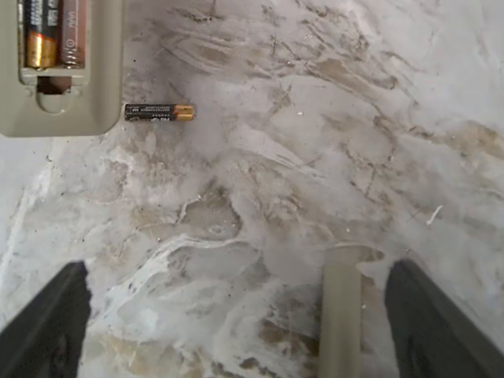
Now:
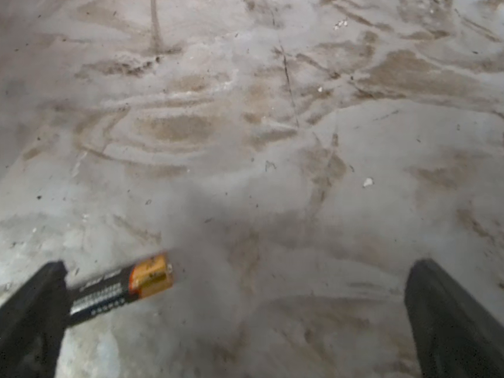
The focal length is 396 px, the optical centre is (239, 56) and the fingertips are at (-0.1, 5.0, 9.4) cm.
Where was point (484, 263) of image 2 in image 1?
[346, 170]
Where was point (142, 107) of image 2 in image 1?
[196, 38]
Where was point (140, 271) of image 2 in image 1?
[179, 106]
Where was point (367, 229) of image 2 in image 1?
[293, 133]
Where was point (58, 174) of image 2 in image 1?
[146, 53]
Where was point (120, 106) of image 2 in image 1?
[186, 34]
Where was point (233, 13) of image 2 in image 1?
[255, 11]
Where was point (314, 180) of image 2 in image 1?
[273, 102]
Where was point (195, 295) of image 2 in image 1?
[199, 132]
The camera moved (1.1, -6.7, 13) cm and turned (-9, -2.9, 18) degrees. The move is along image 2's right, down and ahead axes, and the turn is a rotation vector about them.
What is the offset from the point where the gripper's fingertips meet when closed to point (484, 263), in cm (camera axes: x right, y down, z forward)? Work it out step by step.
In image 1: (346, 170)
Lens distortion: small
Corrected for the turn = (346, 170) rotated by (9, 2.9, -18) degrees = (385, 66)
Disparity in y = 66 - 263 = -197 px
Pixels from centre = 66 - 56 = 10 px
Depth = (focal length * move down - pixels from centre * move ahead) / disparity = (396 * (-6.7) - 10 * 13) / (-197) = (-2653.2 - 130) / (-197) = -2783.2 / (-197) = 14.1 cm
Right of the camera ≈ 8.8 cm
Down from the camera ≈ 6.9 cm
Offset = (right, down, depth) - fingertips = (8.8, 6.9, 14.1) - (-0.1, 5.0, 9.4) = (8.9, 1.9, 4.7) cm
Would the fingertips close on that exact spot? no
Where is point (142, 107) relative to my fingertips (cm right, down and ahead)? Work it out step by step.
In image 1: (196, 38)
Lens distortion: small
Corrected for the turn = (196, 38) rotated by (9, 2.9, -18) degrees = (202, -13)
Disparity in y = -13 - 107 = -120 px
Pixels from centre = -13 - 56 = -69 px
Depth = (focal length * move down - pixels from centre * move ahead) / disparity = (396 * (-6.7) - (-69) * 13) / (-120) = (-2653.2 - (-897)) / (-120) = -1756.2 / (-120) = 14.6 cm
Right of the camera = (x - centre x) * depth / focal length = (142 - 239) * 14.6 / 396 = -3.6 cm
Down from the camera = (y - centre y) * depth / focal length = (107 - 56) * 14.6 / 396 = 1.9 cm
Offset = (right, down, depth) - fingertips = (-3.6, 1.9, 14.6) - (-0.1, 5.0, 9.4) = (-3.5, -3.1, 5.2) cm
Would the fingertips close on that exact spot? no
